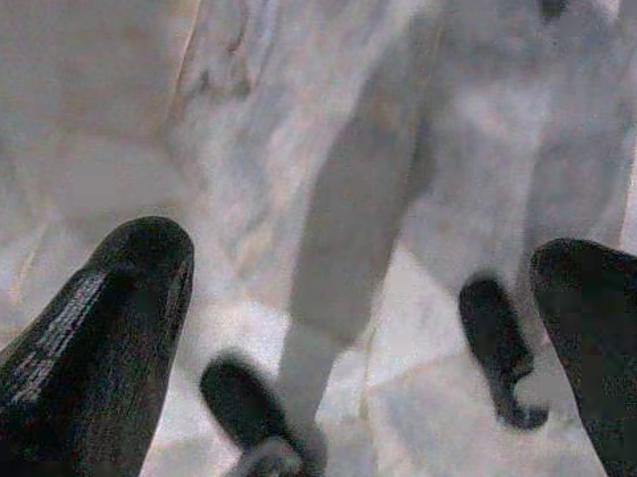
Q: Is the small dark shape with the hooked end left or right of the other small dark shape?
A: Right
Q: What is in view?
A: Two black gripper fingers, two smaller blurry dark shapes, and a pale mottled surface with grey shadows.
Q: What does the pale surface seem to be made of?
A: It looks like marble or a similar veined stone.
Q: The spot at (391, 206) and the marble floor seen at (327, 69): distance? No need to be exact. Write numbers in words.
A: Nineteen centimetres
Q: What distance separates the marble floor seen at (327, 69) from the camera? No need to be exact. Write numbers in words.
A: Sixty-six centimetres
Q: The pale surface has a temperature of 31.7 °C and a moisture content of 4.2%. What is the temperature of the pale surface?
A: The pale surface is at 31.7 °C.
